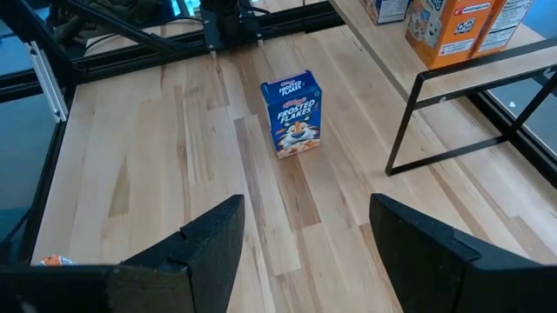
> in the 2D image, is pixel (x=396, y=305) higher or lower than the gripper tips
Lower.
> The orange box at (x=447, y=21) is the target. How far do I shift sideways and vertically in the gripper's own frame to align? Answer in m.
Right by 0.150 m, then up by 0.084 m.
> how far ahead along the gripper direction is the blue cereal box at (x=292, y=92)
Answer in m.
0.270 m.
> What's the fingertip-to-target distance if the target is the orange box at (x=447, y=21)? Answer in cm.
27.0 cm.
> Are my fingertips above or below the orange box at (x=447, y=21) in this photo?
Below.
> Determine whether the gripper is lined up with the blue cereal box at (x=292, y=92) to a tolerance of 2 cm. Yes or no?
Yes.
